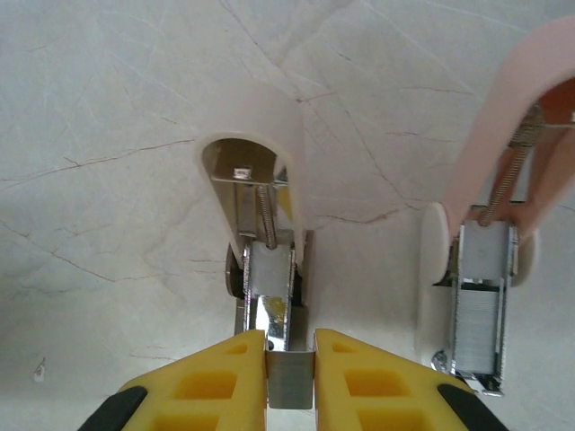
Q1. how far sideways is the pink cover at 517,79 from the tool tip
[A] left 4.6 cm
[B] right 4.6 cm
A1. B

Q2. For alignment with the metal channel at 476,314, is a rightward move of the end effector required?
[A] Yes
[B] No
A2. A

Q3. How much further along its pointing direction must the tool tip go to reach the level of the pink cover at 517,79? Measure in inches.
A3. 0.3 in

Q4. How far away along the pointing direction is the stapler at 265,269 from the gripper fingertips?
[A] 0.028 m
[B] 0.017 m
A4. A

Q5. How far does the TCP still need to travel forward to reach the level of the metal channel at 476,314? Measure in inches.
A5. 0.6 in

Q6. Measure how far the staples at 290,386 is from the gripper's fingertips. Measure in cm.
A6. 1.0 cm

